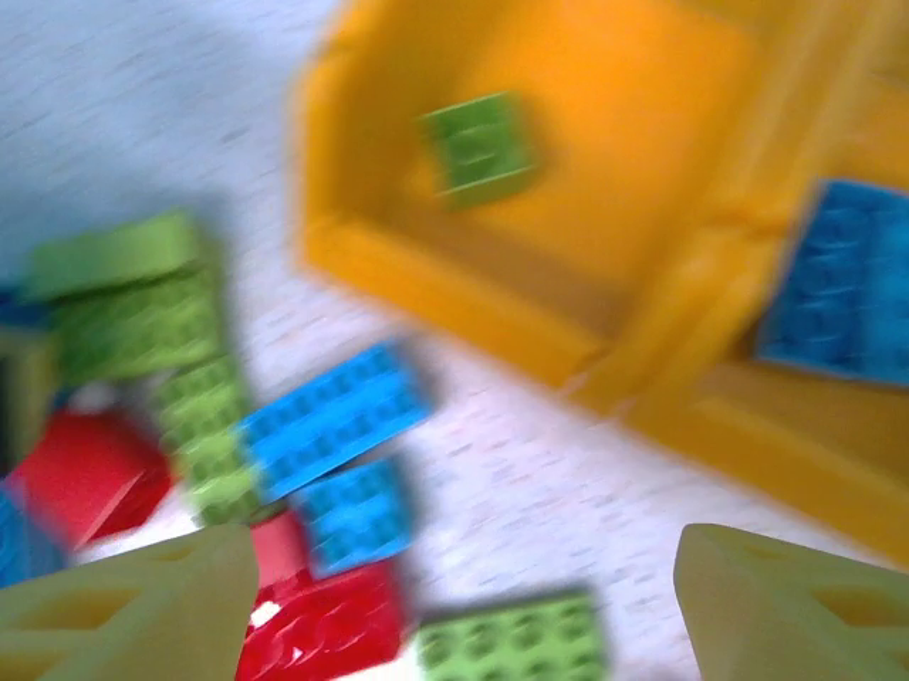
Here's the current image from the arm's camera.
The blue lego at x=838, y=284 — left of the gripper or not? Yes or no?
No.
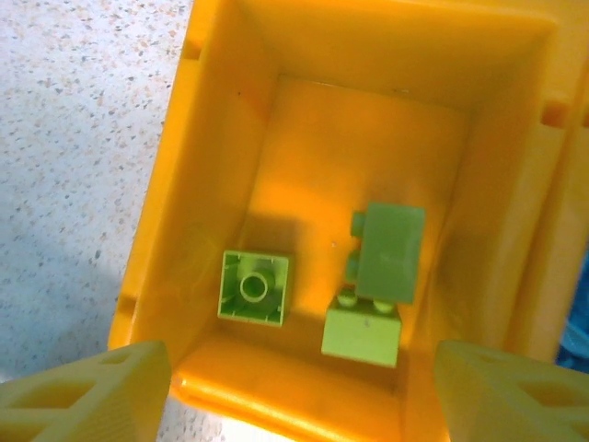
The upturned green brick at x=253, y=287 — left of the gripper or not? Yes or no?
Yes.
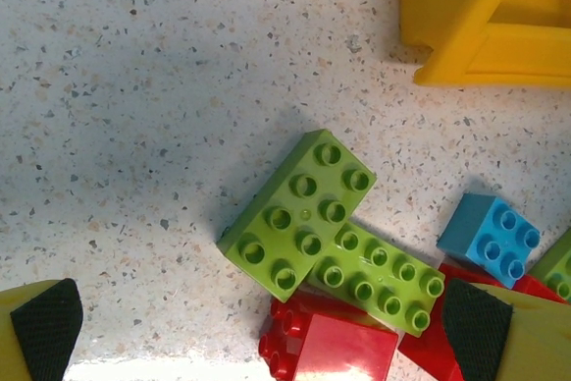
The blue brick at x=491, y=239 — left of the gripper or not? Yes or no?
No.
